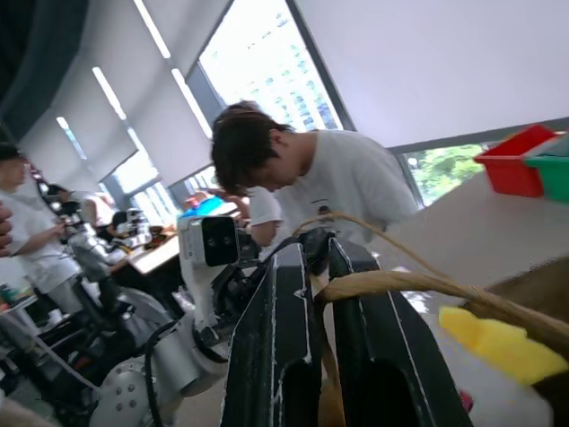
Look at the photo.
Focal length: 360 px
Estimate depth: the point at column 238, row 258. Use a full sentence. The distance from the camera to the point at column 238, row 258 is 30.1 cm.
depth of the point at column 320, row 61 relative to the point at column 118, row 407, how much more
Use a full sentence. The camera's distance to the point at column 320, row 61 is greater than its distance to the point at column 118, row 407 by 113.1 cm.
From where this photo was taken, how far away is the point at column 379, row 216? Use a full sentence. The scene depth at the point at column 379, row 216 is 93.9 cm.
From where the camera sits, does the point at column 294, row 169 lie nearer than the point at column 131, row 409? No.
Guess how far the point at column 304, row 283 is from the lens. Use a full sentence. The estimated depth of the point at column 304, row 283 from the camera is 7.4 cm.
What's the spatial distance between the point at column 118, row 407 and the point at column 131, row 409? Use a full sentence. The point at column 131, row 409 lies at a distance from the point at column 118, row 407 of about 1.2 cm.
